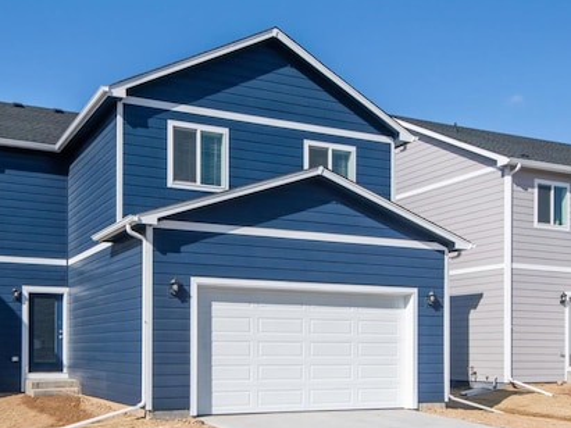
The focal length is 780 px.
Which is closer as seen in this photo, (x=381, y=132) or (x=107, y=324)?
(x=107, y=324)

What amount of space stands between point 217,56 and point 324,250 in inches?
190

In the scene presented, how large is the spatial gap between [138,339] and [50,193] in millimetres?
6880

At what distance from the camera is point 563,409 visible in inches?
647

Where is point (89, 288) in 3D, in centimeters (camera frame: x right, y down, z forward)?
(-411, 156, 1635)

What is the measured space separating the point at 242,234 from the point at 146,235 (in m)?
1.77

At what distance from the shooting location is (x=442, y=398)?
1522 cm

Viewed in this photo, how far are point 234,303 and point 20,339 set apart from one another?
6.73 m

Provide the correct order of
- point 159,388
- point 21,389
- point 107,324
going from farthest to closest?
1. point 21,389
2. point 107,324
3. point 159,388

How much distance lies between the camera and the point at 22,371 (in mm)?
17618

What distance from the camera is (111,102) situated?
1535 cm

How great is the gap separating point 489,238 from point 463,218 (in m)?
1.16

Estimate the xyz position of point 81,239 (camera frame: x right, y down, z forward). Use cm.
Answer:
(-453, 57, 1731)

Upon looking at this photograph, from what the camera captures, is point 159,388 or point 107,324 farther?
point 107,324

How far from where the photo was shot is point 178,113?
15.8 m

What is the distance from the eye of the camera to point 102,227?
1567cm

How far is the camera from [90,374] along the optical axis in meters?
15.8

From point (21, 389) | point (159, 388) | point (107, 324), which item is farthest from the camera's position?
point (21, 389)

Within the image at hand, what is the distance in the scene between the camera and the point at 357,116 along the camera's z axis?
18.0 meters

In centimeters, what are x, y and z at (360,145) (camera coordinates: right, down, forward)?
(172, -158, 1802)

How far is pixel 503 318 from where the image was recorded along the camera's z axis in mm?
19210

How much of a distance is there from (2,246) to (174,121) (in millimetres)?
5512

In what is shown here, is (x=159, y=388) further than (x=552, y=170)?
No
